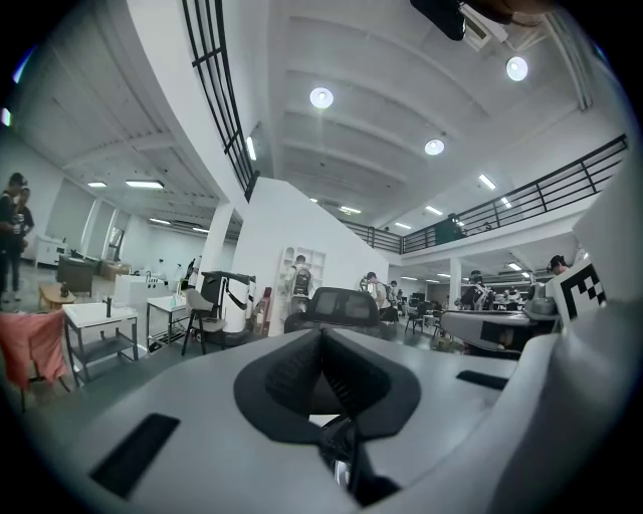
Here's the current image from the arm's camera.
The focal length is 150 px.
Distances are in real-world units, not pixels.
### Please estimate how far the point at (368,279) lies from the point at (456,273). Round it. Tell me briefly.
Roughly 272 cm in a straight line.

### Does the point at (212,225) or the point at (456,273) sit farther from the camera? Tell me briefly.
Looks like the point at (456,273).

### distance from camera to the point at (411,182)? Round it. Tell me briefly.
561 cm, roughly.

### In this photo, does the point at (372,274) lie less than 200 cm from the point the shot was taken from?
No.

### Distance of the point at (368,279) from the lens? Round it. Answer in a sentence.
The point at (368,279) sits about 357 cm away.

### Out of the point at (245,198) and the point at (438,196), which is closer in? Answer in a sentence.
That's the point at (245,198).

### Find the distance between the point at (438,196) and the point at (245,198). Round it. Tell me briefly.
Approximately 709 cm.

